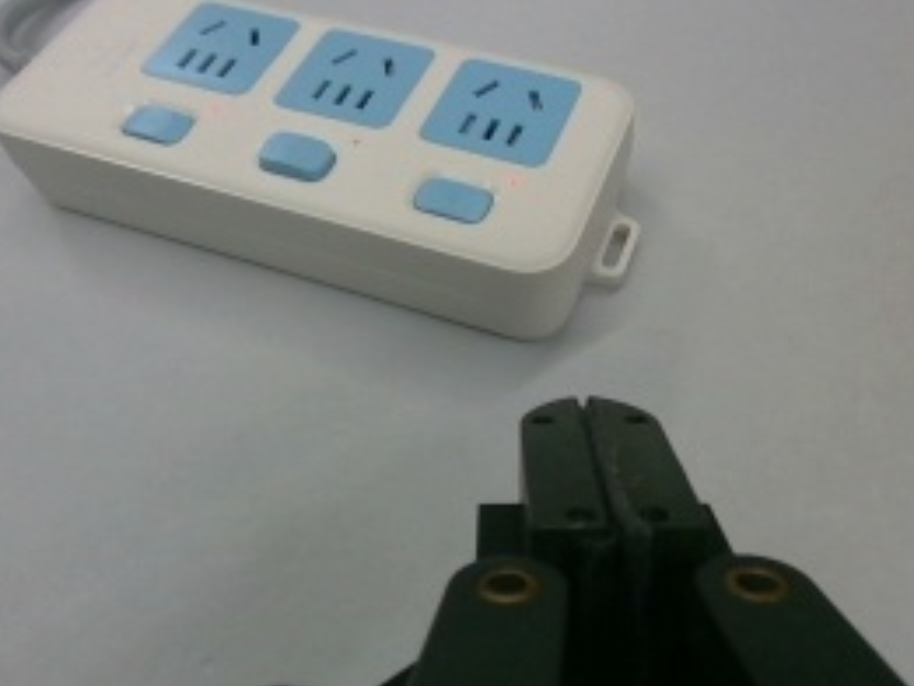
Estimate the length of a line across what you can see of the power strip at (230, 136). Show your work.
True span ≈ 17.6 cm
Opposite edges: (5, 88), (635, 224)
Span in the image = √((635 − 5)² + (224 − 88)²) = 645 px
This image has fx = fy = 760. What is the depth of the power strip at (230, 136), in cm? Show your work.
Distance = focal length × true span ÷ span in the image = 760 × 17.6 ÷ 645 = 20.7 cm
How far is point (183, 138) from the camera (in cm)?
19.5
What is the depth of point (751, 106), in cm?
24.4
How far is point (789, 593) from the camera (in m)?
0.071
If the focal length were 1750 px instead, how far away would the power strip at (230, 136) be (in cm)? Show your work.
Distance = focal length × true span ÷ span in the image = 1750 × 17.6 ÷ 645 = 47.8 cm
